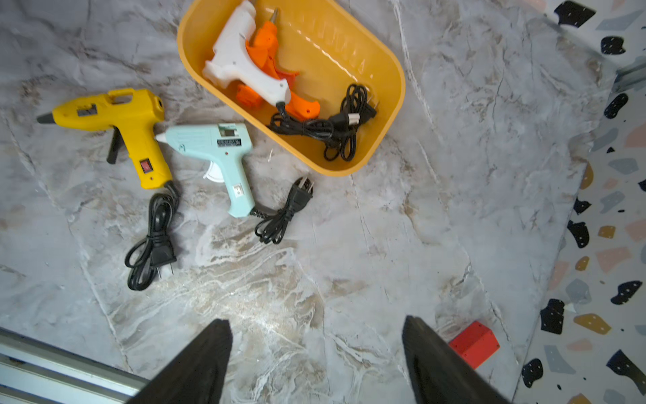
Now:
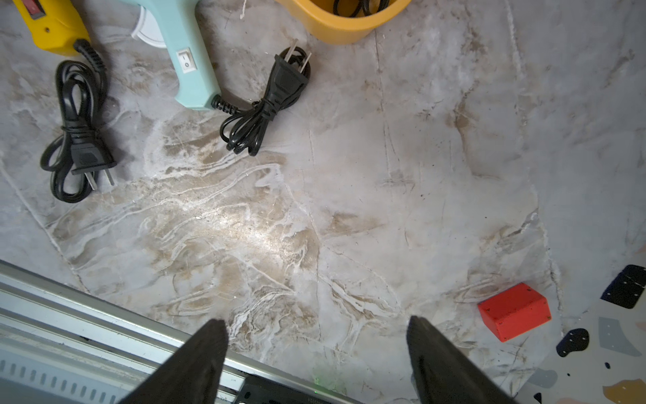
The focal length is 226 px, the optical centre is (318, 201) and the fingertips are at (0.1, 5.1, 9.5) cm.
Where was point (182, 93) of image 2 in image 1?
[233, 209]
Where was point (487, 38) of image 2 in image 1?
[413, 163]
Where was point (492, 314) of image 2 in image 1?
[459, 349]
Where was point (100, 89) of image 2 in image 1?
[174, 208]
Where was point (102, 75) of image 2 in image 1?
[177, 199]
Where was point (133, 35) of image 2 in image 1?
[200, 175]
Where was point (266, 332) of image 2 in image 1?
[283, 392]
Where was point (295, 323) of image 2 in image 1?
[308, 379]
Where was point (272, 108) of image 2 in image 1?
[290, 214]
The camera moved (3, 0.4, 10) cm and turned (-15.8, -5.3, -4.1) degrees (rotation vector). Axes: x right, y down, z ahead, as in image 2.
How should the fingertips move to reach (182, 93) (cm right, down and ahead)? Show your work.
Match in image 1: (233, 209)
Lens distortion: small
Without the rotation = (233, 209) rotated by (15.8, 5.3, 4.1) degrees = (256, 141)
Shift in x = 256 - 182 = 74 px
Pixels from centre = 256 - 318 = -62 px
Depth = (focal length * move right - pixels from centre * move ahead) / shift = (226 * 3 - (-62) * 10) / 74 = (678 - (-620)) / 74 = 1298 / 74 = 17.5 cm
Right of the camera ≈ -10.5 cm
Down from the camera ≈ -7.8 cm
From the fingertips = (right, down, depth) - fingertips = (-10.5, -7.8, 17.5) - (0.1, 5.1, 9.5) = (-10.6, -12.9, 8.0) cm
Between the fingers? no
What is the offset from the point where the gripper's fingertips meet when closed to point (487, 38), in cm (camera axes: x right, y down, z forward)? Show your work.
Match in image 1: (413, 163)
Lens distortion: small, but non-square pixels can throw off triangulation
Estimated depth ≈ 19.9 cm
Right of the camera ≈ 14.9 cm
Down from the camera ≈ -13.4 cm
From the fingertips = (right, down, depth) - fingertips = (14.9, -13.4, 19.9) - (0.1, 5.1, 9.5) = (14.8, -18.5, 10.4) cm
Between the fingers? no
